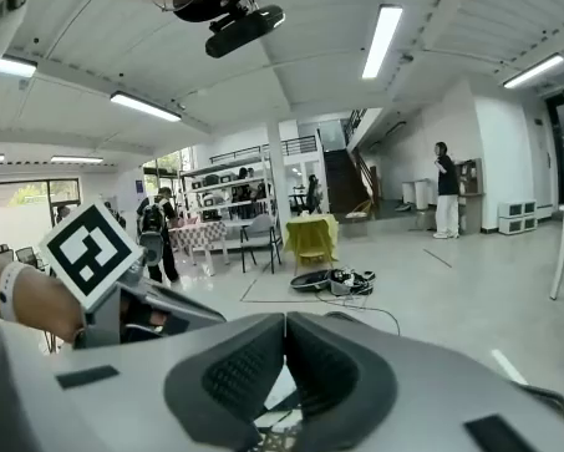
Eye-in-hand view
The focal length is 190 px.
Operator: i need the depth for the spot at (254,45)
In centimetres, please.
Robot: 156.5 cm
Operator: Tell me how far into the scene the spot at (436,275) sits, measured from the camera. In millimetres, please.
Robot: 1708 mm
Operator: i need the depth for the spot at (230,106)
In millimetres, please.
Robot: 3186 mm
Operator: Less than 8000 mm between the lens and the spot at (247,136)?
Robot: Yes
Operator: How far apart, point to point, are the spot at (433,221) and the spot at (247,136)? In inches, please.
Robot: 207.1 in
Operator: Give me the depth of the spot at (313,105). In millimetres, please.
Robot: 3485 mm
